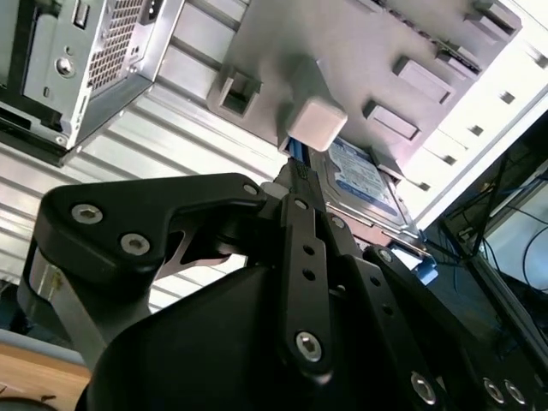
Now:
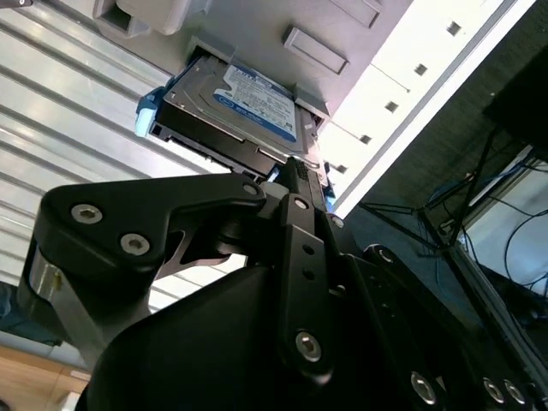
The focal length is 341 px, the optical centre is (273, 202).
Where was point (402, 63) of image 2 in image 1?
[462, 127]
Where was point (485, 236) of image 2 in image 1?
[504, 244]
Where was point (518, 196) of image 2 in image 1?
[536, 206]
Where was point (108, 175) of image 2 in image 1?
hidden
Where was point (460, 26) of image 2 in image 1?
[514, 97]
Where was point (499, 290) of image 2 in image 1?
[517, 294]
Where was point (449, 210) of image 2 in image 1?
[468, 219]
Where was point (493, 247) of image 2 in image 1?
[511, 253]
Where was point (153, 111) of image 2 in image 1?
hidden
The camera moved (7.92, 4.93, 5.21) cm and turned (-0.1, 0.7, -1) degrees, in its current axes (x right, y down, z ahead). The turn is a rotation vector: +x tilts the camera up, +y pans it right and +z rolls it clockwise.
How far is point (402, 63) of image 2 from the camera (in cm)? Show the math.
Same point in image 1: (462, 127)
Lens distortion: small
Corrected for the turn = (462, 127) rotated by (0.1, -0.7, 1) degrees = (458, 130)
Shift in y = 130 - 63 = 67 px
Pixels from centre = 130 - 202 = -72 px
Depth = (focal length × move down - pixels from centre × move ahead) / shift = (341 × 4.93 - (-72) × 5.21) / 67 = (1681.13 - (-375.12)) / 67 = 2056.25 / 67 = 30.7 cm
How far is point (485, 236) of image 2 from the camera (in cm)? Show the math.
Same point in image 1: (504, 244)
Lens distortion: small
Corrected for the turn = (504, 244) rotated by (0.1, -0.7, 1) degrees = (497, 247)
Shift in x = 497 - 485 = 12 px
Pixels from centre = 497 - 273 = 224 px
Depth = (focal length × move right - pixels from centre × move ahead) / shift = (341 × 7.92 - 224 × 5.21) / 12 = (2700.72 - 1167.04) / 12 = 1533.68 / 12 = 127.8 cm
